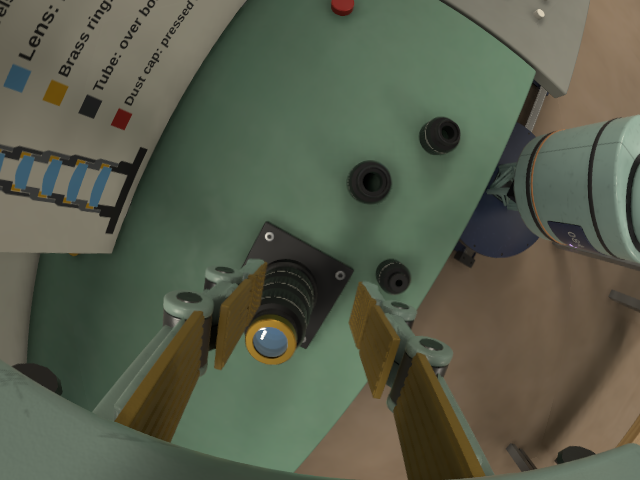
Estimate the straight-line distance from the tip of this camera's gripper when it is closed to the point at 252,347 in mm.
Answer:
58

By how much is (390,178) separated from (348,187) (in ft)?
0.145

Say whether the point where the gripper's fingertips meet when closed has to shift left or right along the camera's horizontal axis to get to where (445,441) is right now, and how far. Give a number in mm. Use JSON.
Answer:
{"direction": "right", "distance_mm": 41}

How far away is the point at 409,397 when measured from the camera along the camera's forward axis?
108 millimetres

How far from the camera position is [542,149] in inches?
23.45

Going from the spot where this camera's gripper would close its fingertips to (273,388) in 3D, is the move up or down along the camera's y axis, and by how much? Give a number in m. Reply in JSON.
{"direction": "down", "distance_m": 0.150}

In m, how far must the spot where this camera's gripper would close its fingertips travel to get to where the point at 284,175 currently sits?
0.185

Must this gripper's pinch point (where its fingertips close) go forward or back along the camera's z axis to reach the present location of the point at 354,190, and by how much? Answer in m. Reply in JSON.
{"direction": "forward", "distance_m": 0.118}

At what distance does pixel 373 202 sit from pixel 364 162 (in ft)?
0.135

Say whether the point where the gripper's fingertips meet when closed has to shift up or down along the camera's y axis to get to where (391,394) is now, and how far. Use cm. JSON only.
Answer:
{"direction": "down", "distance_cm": 2.8}

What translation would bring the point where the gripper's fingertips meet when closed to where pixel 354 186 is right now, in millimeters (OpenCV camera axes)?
(42, -93, 118)

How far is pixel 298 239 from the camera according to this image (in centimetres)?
34.0

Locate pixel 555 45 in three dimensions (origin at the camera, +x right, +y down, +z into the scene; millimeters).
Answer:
(341, -282, 315)

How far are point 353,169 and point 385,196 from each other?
4.2cm

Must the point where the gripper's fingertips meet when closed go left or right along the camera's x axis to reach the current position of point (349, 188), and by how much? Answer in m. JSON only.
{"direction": "right", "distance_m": 0.037}

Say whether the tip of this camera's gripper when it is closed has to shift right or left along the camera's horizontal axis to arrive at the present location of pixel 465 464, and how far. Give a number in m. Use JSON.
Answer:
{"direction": "right", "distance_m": 0.042}

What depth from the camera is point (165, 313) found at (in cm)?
11.4

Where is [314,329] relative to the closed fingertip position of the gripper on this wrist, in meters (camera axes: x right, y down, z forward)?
(0.001, 0.061, 0.158)

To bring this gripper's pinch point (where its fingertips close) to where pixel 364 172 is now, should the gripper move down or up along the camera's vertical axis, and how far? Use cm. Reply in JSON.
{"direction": "up", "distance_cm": 10.6}

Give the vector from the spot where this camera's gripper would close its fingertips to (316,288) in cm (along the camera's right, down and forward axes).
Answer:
(0.4, 1.0, 13.5)
